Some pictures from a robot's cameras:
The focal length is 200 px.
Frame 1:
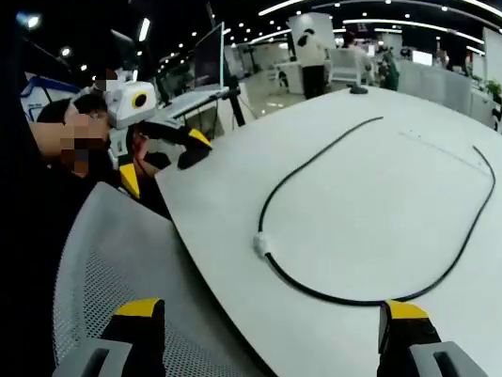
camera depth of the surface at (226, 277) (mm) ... 240
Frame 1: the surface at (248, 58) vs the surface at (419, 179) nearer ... surface at (419, 179)
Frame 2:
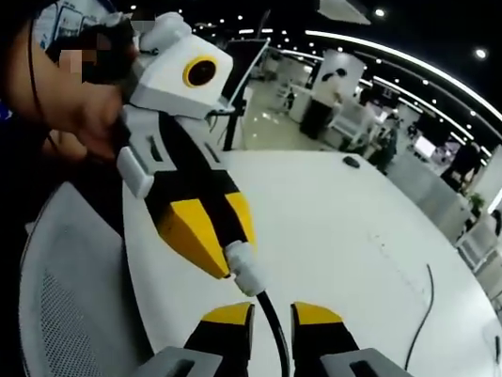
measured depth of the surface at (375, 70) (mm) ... 4323
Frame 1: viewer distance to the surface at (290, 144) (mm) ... 485
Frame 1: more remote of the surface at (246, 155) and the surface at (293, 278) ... surface at (246, 155)
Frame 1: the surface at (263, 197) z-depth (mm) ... 349
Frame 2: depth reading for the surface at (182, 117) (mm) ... 152
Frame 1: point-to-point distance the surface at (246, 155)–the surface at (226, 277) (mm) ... 328
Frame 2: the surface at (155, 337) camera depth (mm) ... 197
